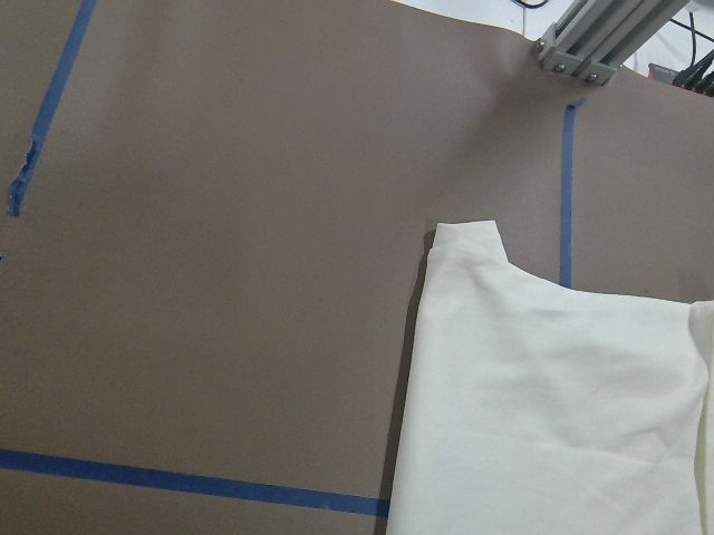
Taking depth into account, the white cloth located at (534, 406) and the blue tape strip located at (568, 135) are 23 cm apart.
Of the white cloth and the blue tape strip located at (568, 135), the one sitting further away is the blue tape strip.
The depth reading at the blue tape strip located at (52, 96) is 36 cm.
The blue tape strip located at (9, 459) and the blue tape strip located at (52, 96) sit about 24 cm from each other.
